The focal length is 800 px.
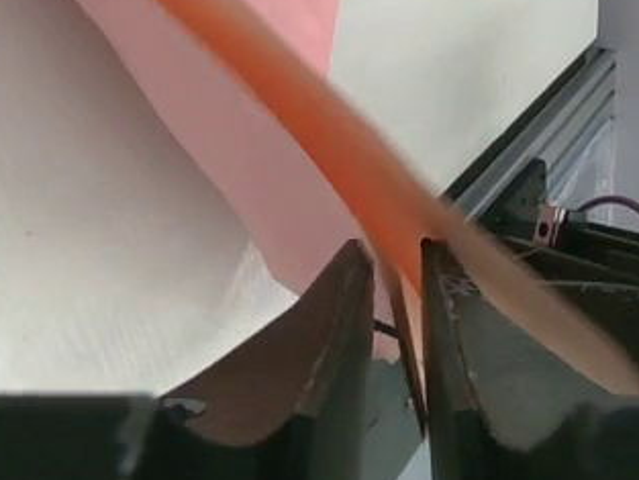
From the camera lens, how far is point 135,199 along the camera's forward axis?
300mm

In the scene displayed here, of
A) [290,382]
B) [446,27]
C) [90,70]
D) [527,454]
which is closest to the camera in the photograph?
[527,454]

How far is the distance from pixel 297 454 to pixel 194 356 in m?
0.295

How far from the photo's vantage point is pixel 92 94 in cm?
27.3

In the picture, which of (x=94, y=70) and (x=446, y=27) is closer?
(x=94, y=70)

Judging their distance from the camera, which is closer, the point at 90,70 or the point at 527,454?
the point at 527,454

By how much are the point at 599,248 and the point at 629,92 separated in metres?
0.556

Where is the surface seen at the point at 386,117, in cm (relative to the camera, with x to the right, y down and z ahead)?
(3.7, -6.7, 43.3)

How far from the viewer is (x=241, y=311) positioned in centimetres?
36.9

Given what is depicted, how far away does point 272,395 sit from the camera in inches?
3.15

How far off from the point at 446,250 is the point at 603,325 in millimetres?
129

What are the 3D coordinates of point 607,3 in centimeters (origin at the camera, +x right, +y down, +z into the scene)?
(28.2, -23.1, 74.4)

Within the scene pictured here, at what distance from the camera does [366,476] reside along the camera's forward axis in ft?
1.658

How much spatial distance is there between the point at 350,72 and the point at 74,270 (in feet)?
0.566

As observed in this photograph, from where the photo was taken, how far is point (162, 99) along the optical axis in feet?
0.956

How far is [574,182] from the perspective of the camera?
730 millimetres

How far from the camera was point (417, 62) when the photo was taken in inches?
17.56

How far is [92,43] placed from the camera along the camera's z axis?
26.8cm

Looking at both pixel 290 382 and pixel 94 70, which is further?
pixel 94 70

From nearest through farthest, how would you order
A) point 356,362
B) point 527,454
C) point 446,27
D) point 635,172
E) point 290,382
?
1. point 527,454
2. point 290,382
3. point 356,362
4. point 446,27
5. point 635,172

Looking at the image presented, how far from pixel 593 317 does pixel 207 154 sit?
156 mm

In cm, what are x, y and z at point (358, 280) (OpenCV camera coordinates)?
(0.6, 0.6, 12.2)

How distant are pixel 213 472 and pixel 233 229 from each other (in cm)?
30.7
